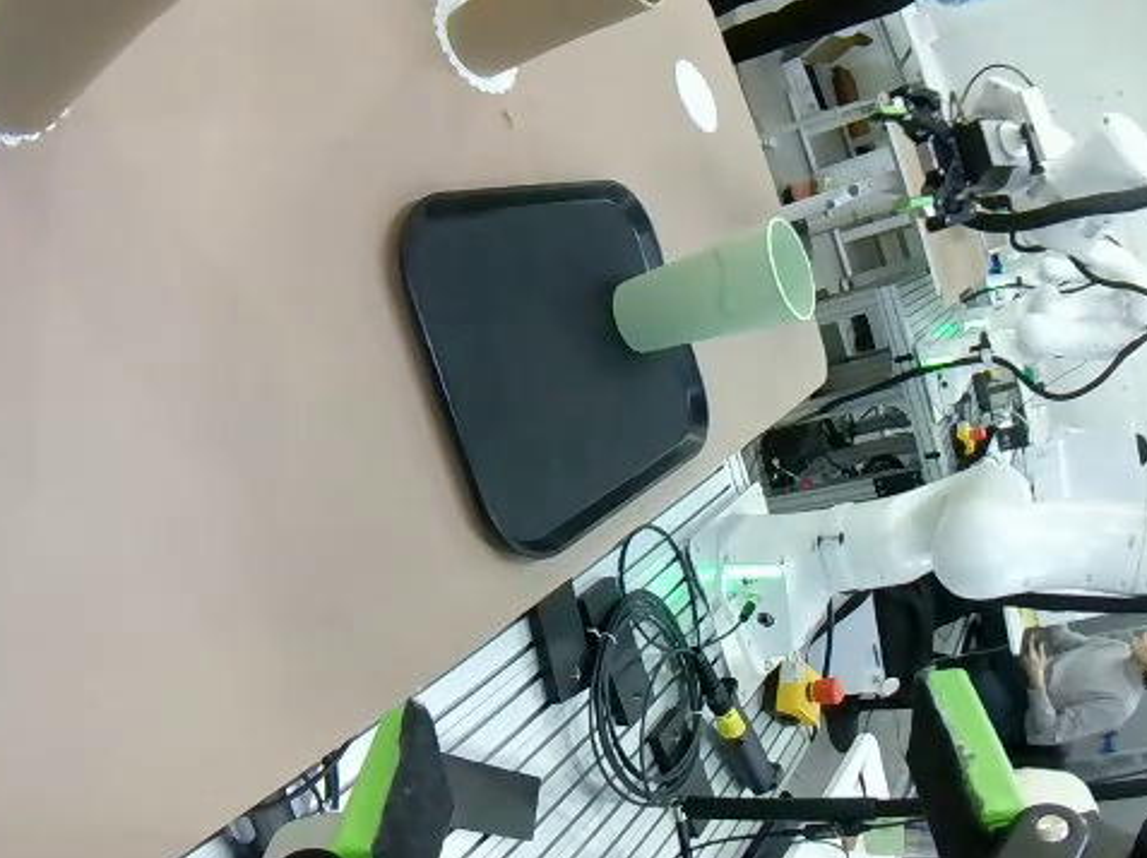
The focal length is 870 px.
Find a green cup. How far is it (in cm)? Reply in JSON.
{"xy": [749, 282], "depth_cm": 67.7}
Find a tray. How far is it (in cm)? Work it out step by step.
Location: (571, 421)
Endpoints: (505, 189), (611, 513)
Span in the image = sqrt((611 - 505)**2 + (513 - 189)**2) = 341 px
Actual span ~ 26.6 cm
Depth = focal length * actual span / span in the image = 870 * 26.6 / 341 = 67.9 cm
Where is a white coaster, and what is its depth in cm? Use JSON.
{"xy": [491, 85], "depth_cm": 66.6}
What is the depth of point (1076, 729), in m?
2.70
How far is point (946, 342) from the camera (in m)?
2.52
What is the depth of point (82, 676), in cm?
33.3
